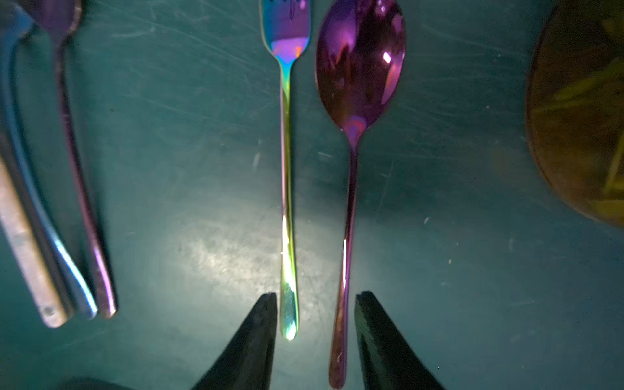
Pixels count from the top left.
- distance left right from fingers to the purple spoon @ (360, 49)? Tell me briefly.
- My estimate is 1.7 cm right.
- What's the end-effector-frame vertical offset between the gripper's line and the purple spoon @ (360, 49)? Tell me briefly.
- Looks like 9.6 cm up.
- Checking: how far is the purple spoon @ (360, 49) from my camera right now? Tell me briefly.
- It's roughly 10.0 cm from the lens.
